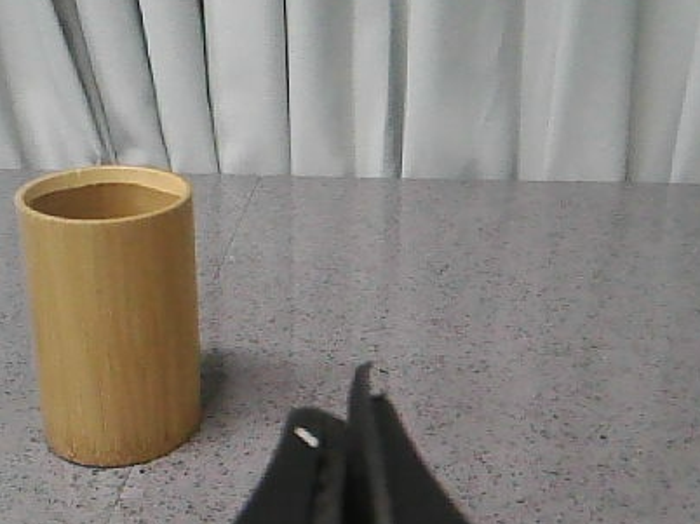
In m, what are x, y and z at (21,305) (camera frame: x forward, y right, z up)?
(0.583, -0.224, -0.030)

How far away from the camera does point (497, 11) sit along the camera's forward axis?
788mm

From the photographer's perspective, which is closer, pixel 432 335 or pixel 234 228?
pixel 432 335

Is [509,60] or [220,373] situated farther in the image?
[509,60]

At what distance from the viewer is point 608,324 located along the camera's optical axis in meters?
0.569

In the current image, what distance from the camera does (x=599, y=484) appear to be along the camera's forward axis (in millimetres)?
419

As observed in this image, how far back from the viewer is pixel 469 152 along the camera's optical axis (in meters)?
0.837

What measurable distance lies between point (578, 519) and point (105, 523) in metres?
0.214

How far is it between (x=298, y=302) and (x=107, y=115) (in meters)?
0.352

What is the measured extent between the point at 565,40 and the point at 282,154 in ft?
0.929

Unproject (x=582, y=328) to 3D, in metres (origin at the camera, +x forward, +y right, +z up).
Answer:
(0.563, 0.151, -0.043)

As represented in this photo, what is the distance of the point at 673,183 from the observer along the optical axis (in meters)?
0.837

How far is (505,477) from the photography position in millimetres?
422

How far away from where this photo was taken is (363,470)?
9.4cm

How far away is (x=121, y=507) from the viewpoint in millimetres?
398

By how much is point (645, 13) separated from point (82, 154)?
54.9 cm

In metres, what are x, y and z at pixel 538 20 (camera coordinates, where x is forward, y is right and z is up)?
(0.786, 0.173, 0.222)

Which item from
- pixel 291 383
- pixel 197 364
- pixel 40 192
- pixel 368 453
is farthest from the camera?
pixel 291 383

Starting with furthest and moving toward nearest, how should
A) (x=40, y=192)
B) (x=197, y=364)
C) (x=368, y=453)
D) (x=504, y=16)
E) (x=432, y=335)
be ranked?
(x=504, y=16)
(x=432, y=335)
(x=197, y=364)
(x=40, y=192)
(x=368, y=453)

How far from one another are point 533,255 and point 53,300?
0.395 m

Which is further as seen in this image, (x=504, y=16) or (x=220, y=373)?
(x=504, y=16)

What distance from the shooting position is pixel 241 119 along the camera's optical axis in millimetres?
821

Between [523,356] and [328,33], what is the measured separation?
15.48 inches
